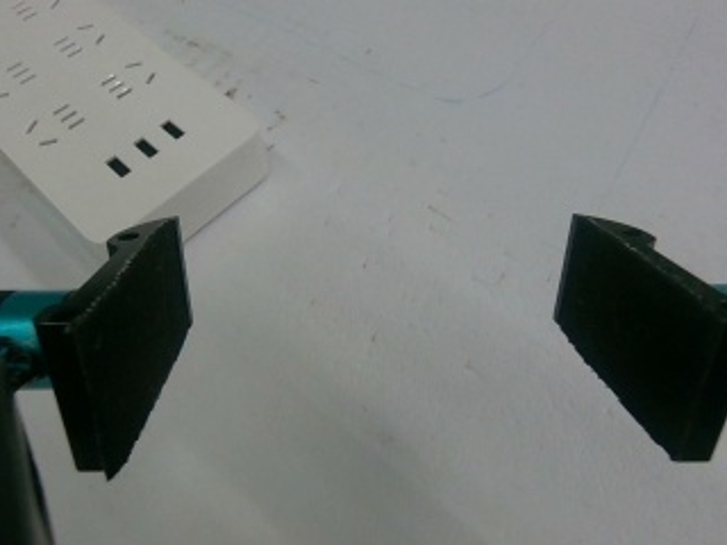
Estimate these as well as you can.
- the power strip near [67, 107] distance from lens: 211mm.
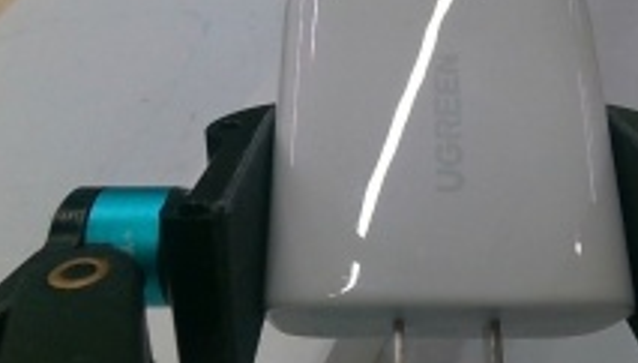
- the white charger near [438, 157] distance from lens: 87mm.
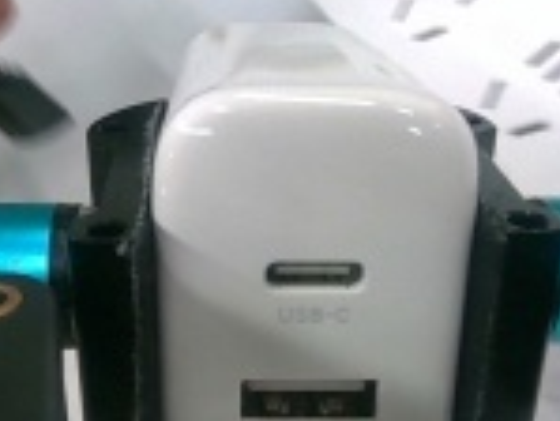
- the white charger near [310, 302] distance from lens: 89mm.
